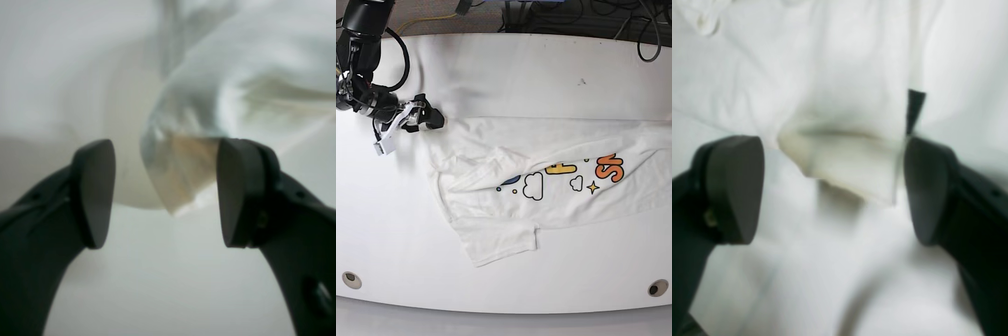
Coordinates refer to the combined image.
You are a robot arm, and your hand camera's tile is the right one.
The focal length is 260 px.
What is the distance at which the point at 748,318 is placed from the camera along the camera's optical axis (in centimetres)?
18.7

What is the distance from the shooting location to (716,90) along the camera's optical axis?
0.199 meters

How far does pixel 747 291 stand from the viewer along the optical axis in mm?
187

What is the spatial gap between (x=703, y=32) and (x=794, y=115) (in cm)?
12.5

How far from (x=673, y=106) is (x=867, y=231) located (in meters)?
0.216

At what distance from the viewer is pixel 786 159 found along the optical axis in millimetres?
164

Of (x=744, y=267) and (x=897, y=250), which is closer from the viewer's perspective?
(x=897, y=250)

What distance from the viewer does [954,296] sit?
0.114 m

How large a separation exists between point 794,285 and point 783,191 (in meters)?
0.060

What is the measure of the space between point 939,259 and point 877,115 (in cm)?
7.5

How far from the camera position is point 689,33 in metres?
0.218

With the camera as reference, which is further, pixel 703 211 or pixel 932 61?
pixel 932 61

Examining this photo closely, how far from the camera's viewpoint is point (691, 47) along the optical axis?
8.51 inches

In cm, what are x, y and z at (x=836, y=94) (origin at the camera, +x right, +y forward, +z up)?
(-0.2, 14.4, 4.1)

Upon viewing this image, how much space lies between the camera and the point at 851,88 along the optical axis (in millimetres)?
139

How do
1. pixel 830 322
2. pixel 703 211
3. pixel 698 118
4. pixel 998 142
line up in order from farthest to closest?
pixel 698 118, pixel 830 322, pixel 998 142, pixel 703 211

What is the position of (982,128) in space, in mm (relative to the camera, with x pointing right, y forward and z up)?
(59, 108, 16)
